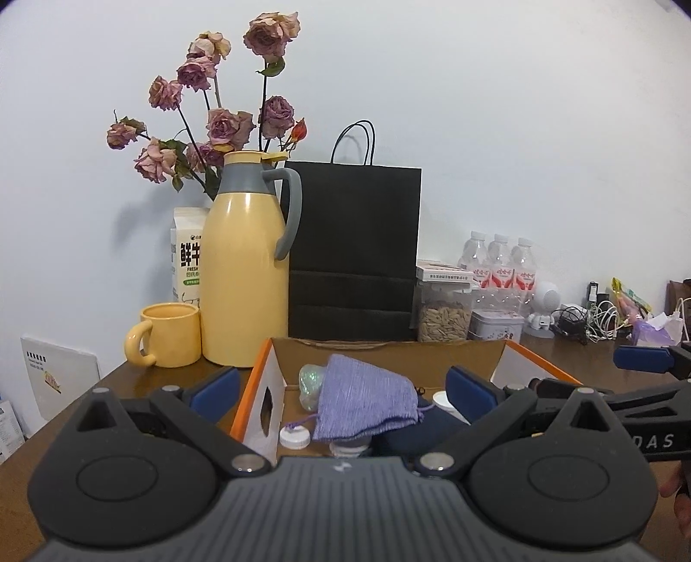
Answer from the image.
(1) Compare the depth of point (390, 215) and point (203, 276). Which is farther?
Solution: Point (390, 215) is farther.
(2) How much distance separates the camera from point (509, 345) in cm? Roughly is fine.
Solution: Close to 40 cm.
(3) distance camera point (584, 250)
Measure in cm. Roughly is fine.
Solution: About 70 cm from the camera.
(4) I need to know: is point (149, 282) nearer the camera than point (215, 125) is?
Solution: no
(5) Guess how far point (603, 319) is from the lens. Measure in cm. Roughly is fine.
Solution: Close to 63 cm.
